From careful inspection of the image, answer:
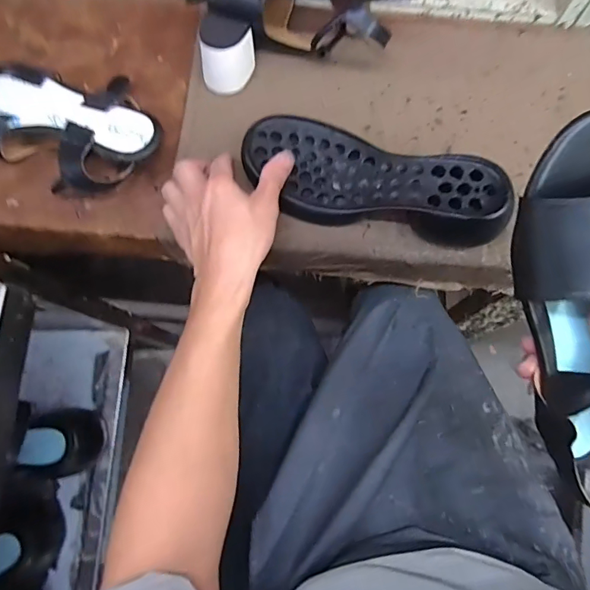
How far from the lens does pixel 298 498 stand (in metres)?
0.449

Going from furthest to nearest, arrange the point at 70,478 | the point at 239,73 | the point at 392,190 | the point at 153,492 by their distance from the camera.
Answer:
1. the point at 70,478
2. the point at 239,73
3. the point at 392,190
4. the point at 153,492

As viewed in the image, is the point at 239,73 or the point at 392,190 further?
the point at 239,73

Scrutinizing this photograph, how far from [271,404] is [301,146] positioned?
0.870 feet

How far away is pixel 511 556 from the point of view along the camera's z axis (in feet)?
1.436

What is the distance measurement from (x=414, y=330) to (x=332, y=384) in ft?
0.335

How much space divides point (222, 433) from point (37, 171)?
0.316m

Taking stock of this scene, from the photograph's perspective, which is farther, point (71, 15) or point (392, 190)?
point (71, 15)

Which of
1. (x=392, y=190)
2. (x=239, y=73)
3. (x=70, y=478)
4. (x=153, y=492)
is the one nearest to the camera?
(x=153, y=492)

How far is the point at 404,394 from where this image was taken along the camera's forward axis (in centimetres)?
46.1

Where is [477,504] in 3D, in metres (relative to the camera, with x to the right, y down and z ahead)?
(0.174, 0.195, 0.444)

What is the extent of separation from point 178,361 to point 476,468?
0.996 ft

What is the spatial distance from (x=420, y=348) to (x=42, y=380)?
502 mm

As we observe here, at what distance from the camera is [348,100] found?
45.4 centimetres

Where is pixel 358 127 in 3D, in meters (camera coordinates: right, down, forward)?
(0.067, -0.175, 0.447)

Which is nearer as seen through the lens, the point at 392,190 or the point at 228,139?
the point at 392,190

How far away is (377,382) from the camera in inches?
18.50

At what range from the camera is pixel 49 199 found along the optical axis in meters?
0.441

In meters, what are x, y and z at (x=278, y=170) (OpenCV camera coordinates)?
(-0.014, -0.112, 0.389)

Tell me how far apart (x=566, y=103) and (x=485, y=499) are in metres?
0.413

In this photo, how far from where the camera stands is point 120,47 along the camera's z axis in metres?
0.475

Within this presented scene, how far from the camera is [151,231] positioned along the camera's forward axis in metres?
0.431

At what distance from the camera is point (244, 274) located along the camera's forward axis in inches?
13.95
